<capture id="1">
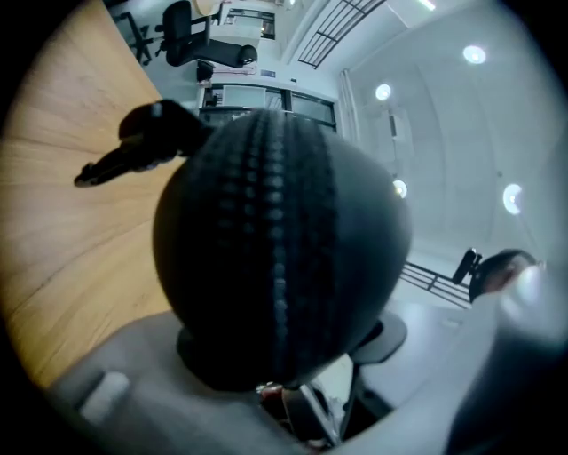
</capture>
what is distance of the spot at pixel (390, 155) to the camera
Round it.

313 centimetres.

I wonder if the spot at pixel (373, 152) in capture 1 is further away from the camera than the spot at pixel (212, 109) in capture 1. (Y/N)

Y.

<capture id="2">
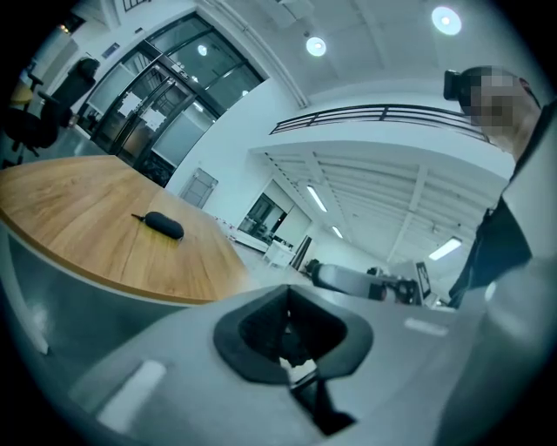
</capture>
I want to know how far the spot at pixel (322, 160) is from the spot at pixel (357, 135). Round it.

101 centimetres.

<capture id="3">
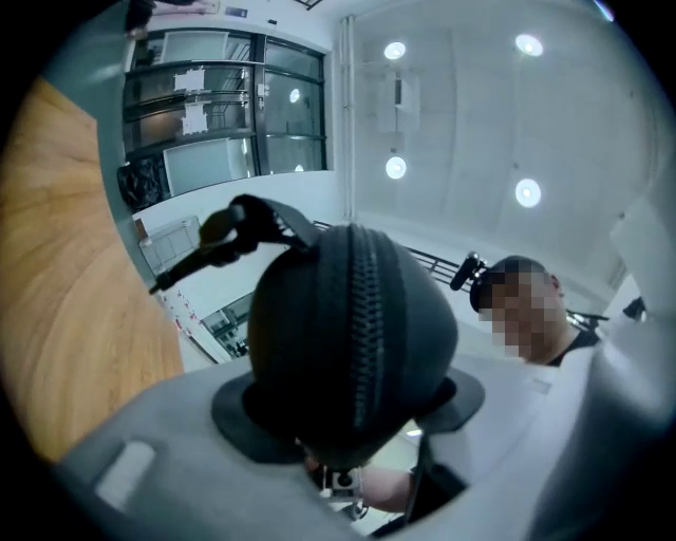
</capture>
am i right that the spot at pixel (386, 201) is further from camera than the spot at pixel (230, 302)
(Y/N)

Y.

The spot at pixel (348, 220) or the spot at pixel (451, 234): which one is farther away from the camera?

The spot at pixel (348, 220).

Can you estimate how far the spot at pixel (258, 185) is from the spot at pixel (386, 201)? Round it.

306 centimetres.

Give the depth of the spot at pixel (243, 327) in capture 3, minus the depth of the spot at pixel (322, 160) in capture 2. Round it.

137 centimetres.

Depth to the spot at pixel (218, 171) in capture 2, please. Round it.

297 centimetres.

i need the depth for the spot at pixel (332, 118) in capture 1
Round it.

388 centimetres.

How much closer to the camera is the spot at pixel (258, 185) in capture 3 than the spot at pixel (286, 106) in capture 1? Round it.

60 centimetres.

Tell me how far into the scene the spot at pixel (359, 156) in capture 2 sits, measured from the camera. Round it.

168 centimetres.

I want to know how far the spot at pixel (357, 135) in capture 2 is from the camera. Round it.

131 centimetres.

